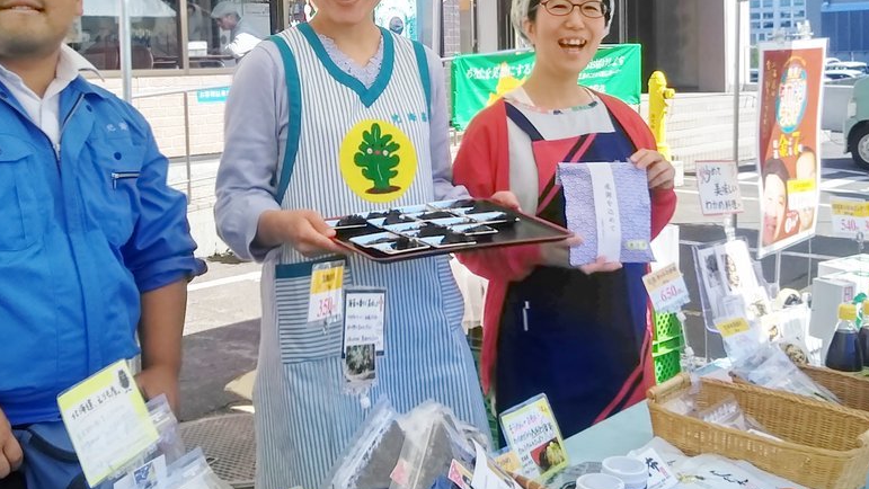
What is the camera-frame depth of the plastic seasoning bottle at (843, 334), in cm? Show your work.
Edges: (844, 303), (844, 372)
Physical span across the view ≈ 17.1 cm
Span in the image = 372 - 303 = 69 px
Focal length ≈ 900 px
Distance from the camera = focal length × physical span / span in the image = 900 × 17.1 / 69 = 223.0 cm
